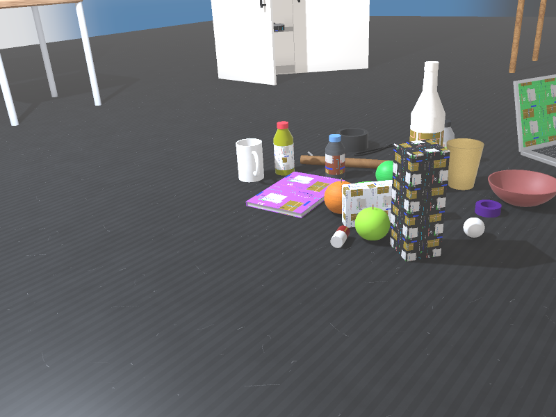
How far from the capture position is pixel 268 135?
1749 mm

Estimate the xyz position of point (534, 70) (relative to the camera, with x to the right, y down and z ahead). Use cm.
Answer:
(125.7, -67.7, 254.2)

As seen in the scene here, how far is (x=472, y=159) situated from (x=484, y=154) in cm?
29.7

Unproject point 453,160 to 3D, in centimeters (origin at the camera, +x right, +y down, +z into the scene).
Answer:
(41.5, -11.3, 122.4)

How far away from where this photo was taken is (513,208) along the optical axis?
1138 millimetres

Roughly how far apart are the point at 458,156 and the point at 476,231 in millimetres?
266

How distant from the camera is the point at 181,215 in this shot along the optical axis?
3.929ft

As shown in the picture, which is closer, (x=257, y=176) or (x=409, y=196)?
(x=409, y=196)

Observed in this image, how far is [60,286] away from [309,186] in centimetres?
61.9

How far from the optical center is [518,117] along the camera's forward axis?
142.8 cm

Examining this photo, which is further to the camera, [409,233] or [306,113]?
[306,113]

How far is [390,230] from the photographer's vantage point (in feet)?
3.30

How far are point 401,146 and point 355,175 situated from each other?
454 mm

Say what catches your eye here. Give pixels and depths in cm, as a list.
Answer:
- ball [474,227]: 100.6 cm
- bottle [335,158]: 132.2 cm
- book [293,194]: 124.2 cm

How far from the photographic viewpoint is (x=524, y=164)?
1.38 m

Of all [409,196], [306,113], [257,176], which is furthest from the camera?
[306,113]

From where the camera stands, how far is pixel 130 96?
2473mm

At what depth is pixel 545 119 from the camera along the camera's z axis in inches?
57.68
